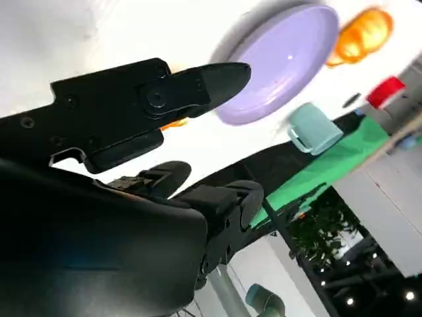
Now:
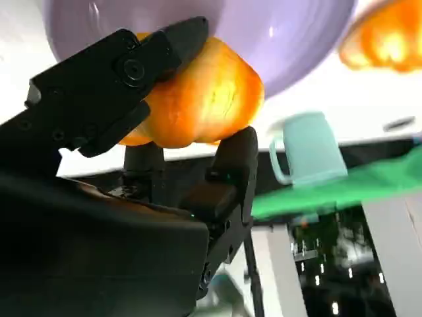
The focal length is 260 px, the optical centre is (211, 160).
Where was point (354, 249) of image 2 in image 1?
[344, 239]
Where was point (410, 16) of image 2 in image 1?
[354, 35]
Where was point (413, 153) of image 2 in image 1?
[362, 123]
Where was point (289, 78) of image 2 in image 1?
[305, 80]
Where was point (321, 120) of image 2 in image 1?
[312, 108]
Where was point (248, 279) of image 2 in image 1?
[293, 258]
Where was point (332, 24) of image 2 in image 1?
[325, 46]
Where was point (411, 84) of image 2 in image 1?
[354, 70]
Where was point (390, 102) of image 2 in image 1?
[345, 85]
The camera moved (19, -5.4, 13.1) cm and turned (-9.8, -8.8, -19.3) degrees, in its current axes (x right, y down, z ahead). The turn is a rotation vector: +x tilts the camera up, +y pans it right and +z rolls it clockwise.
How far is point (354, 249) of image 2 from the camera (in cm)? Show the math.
Same point in image 1: (344, 239)
Lens distortion: small
Corrected for the turn = (344, 239) rotated by (9.8, 8.8, 19.3) degrees = (361, 245)
Parallax in x = 361 - 354 = 7 px, too small to triangulate
Depth ≈ 346.0 cm
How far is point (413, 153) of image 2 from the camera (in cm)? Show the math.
Same point in image 1: (362, 123)
Lens distortion: small
Corrected for the turn = (362, 123) rotated by (9.8, 8.8, 19.3) degrees = (438, 138)
Parallax in x = 438 - 413 = 25 px
Pixels from centre = 438 - 211 = 227 px
Depth = (focal length × move right - pixels from centre × move ahead) / parallax = (260 × 19 - 227 × 13.1) / 25 = (4940 - 2973.7) / 25 = 1966.3 / 25 = 78.7 cm
